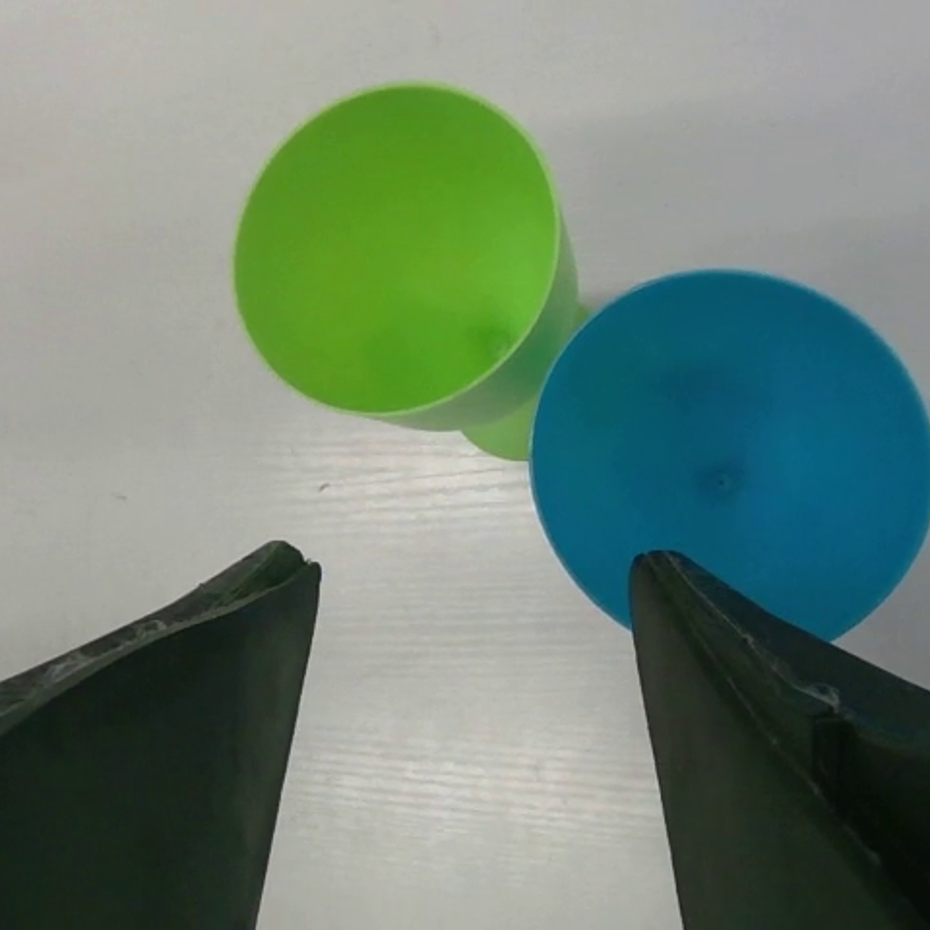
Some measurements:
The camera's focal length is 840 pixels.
How should the gripper move sideways to get away from the green cup at pixel x=413, y=314: to the left or to the right?
right
In the camera view, which way is the blue cup at pixel x=733, y=444 from the green cup at pixel x=413, y=314: left or right?
right
Along the gripper's pointing axis, does a displacement of 5 centimetres leave the fingertips short of the plane level with the green cup at pixel x=413, y=314?
yes
